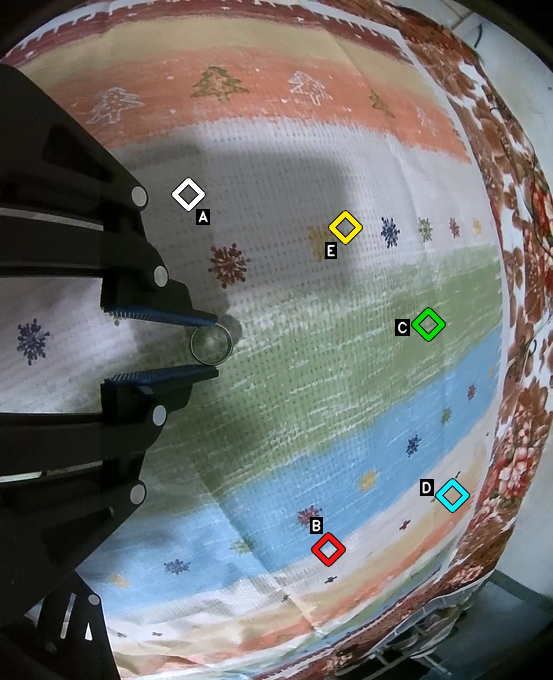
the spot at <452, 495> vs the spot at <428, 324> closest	the spot at <428, 324>
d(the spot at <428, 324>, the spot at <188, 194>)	203 mm
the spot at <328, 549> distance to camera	194 mm
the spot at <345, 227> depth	152 mm
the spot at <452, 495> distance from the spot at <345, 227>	424 mm
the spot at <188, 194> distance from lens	116 mm
